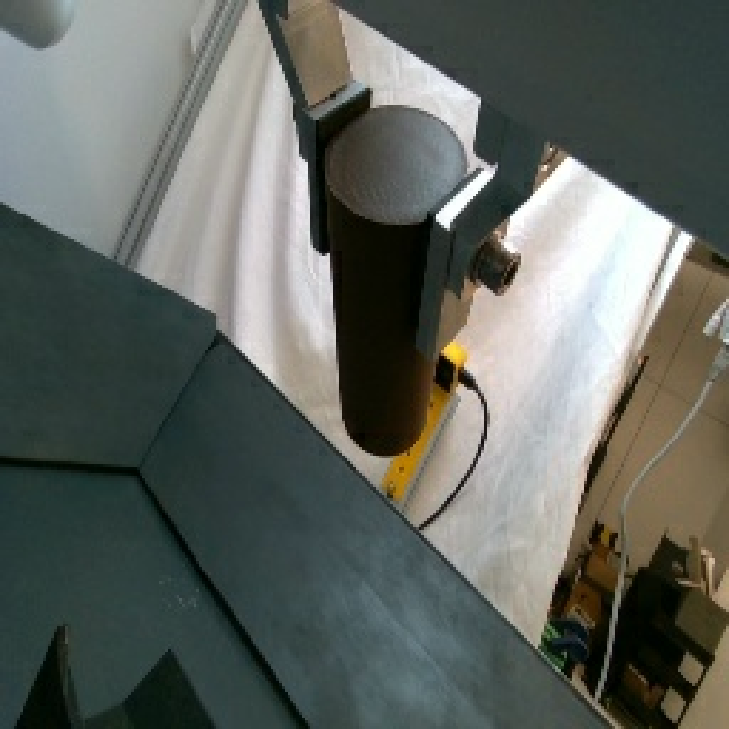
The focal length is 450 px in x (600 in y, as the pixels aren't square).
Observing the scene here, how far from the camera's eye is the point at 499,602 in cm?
50.3

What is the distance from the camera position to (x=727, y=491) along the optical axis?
13.879 ft

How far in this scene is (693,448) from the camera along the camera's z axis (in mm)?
4525

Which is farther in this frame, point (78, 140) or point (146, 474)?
point (78, 140)

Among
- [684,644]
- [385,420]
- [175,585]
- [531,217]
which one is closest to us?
[385,420]

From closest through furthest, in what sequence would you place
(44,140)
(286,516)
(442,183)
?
(442,183), (286,516), (44,140)

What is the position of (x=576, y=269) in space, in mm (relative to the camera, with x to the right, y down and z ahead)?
(300, -100, 602)

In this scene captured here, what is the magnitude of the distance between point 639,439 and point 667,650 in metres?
1.54

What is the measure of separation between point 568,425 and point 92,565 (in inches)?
19.86

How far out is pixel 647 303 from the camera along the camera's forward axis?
51.7cm

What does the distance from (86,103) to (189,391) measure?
0.56 m

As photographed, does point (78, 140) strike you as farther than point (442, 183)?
Yes

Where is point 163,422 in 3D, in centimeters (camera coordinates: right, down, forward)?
(-26.9, 5.8, 62.2)

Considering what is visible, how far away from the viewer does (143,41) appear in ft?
3.04

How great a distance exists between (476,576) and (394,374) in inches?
17.27

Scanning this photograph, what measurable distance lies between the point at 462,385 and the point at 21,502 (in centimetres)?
53.3

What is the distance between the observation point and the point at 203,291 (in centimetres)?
89.5

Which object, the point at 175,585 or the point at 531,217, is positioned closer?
the point at 175,585

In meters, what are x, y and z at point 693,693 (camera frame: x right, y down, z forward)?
(2.767, 2.005, 3.632)

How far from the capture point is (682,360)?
4.64 metres

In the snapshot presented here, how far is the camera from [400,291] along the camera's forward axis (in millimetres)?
125

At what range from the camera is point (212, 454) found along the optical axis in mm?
593

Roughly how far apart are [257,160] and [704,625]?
175.54 inches
